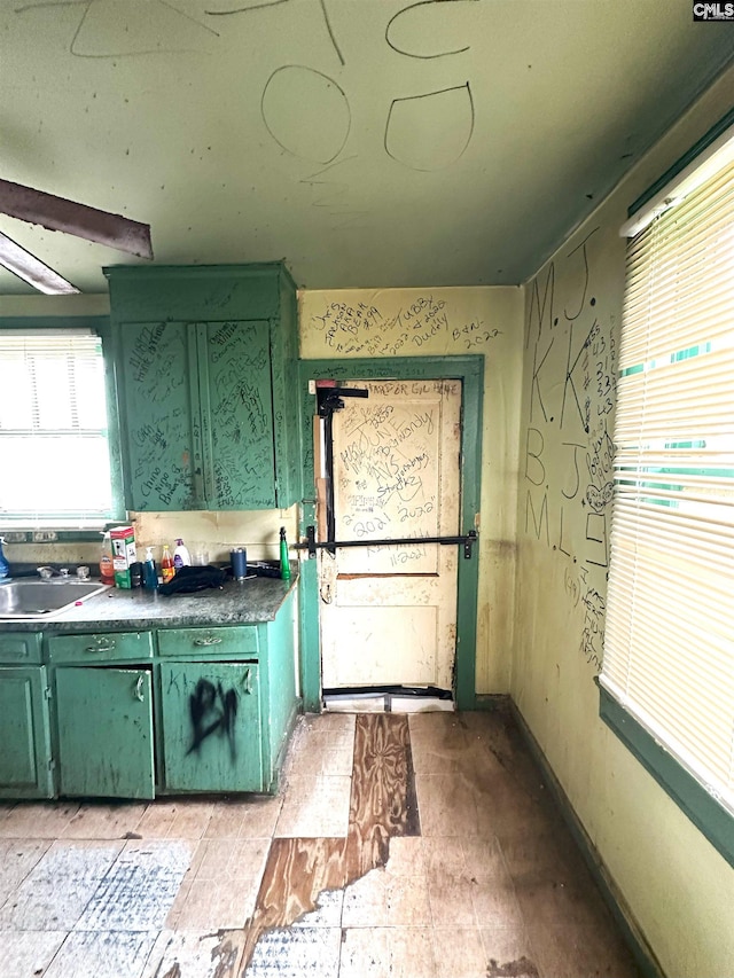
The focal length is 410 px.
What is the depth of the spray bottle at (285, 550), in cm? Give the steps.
Opposite edges: (281, 526), (286, 581)
Physical size ≈ 30.2 cm
Size in pixels = √((286 - 281)² + (581 - 526)²) = 55 px
Depth = focal length · physical size / size in pixels = 410 · 30.2 / 55 = 225.1 cm
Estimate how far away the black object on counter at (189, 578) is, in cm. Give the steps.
Opposite edges: (159, 586), (228, 576)
Physical size ≈ 35.3 cm
Size in pixels = √((228 - 159)² + (586 - 576)²) = 70 px
Depth = focal length · physical size / size in pixels = 410 · 35.3 / 70 = 206.8 cm
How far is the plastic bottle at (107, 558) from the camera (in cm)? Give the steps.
Opposite edges: (104, 531), (108, 585)
Physical size ≈ 29.1 cm
Size in pixels = √((108 - 104)² + (585 - 531)²) = 54 px
Depth = focal length · physical size / size in pixels = 410 · 29.1 / 54 = 220.9 cm
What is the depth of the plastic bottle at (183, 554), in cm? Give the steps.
Opposite edges: (178, 538), (183, 568)
Physical size ≈ 16.3 cm
Size in pixels = √((183 - 178)² + (568 - 538)²) = 30 px
Depth = focal length · physical size / size in pixels = 410 · 16.3 / 30 = 222.8 cm
